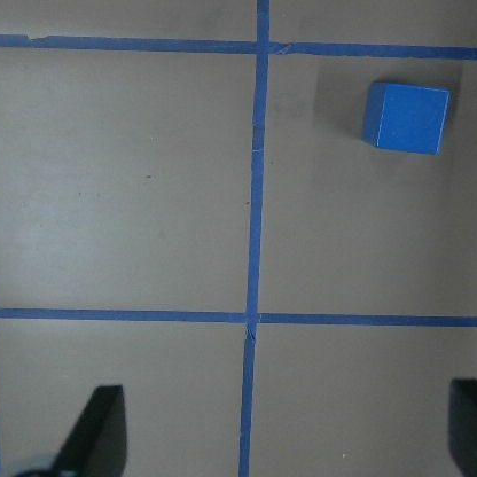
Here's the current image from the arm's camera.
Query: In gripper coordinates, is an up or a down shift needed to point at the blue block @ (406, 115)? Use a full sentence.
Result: To aim directly at the blue block @ (406, 115), the end effector must shift, in its own frame, up.
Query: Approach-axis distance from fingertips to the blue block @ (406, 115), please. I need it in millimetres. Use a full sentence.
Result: The fingertips would draw even with the blue block @ (406, 115) after a forward move of 256mm.
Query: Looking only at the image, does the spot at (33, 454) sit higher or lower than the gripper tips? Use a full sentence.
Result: The spot at (33, 454) is lower in the image.
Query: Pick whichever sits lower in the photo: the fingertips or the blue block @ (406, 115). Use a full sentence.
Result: The fingertips are lower in the photo.
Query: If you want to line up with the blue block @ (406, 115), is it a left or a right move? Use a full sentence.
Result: To reach the blue block @ (406, 115), the hand has to go right.
